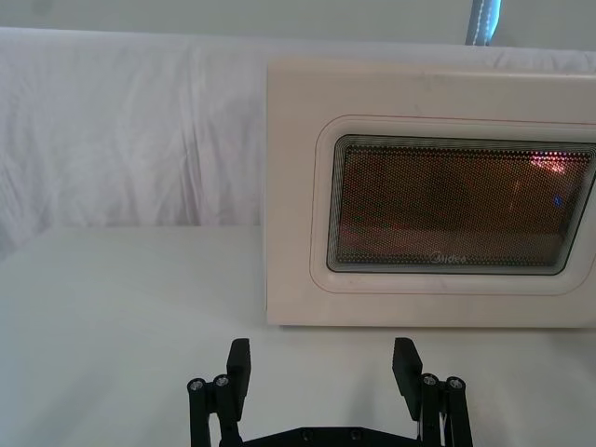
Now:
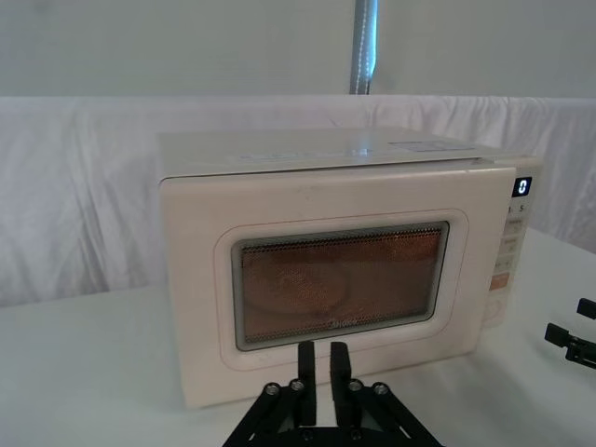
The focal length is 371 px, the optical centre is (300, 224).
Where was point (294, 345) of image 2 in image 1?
[389, 275]
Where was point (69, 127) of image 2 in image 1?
[182, 62]
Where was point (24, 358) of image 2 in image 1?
[124, 266]
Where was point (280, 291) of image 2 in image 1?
[383, 206]
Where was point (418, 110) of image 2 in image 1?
[550, 65]
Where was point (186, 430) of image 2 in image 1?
[265, 347]
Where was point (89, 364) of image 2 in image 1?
[178, 279]
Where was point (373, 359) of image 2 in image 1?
[480, 313]
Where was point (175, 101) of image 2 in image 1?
[282, 42]
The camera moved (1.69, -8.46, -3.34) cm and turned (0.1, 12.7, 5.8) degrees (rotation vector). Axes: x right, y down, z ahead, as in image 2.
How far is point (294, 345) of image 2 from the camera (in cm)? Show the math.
Same point in image 1: (389, 275)
Lens distortion: small
Without the rotation = (389, 275) rotated by (-0.1, -12.7, -5.8) degrees = (310, 269)
Disparity in y = 269 - 345 = -76 px
Pixels from centre = 269 - 224 = 45 px
Depth = (focal length · move down - pixels from centre · move ahead) / disparity = (371 · (-8.46) - 45 · (-3.34)) / (-76) = (-3138.66 - (-150.3)) / (-76) = -2988.36 / (-76) = 39.3 cm
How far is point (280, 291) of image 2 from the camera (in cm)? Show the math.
Same point in image 1: (383, 206)
Lens distortion: small
Without the rotation = (383, 206) rotated by (-0.1, -12.7, -5.8) degrees = (297, 203)
Disparity in y = 203 - 291 = -88 px
Pixels from centre = 203 - 224 = -21 px
Depth = (focal length · move down - pixels from centre · move ahead) / disparity = (371 · (-8.46) - (-21) · (-3.34)) / (-88) = (-3138.66 - 70.14) / (-88) = -3208.8 / (-88) = 36.5 cm
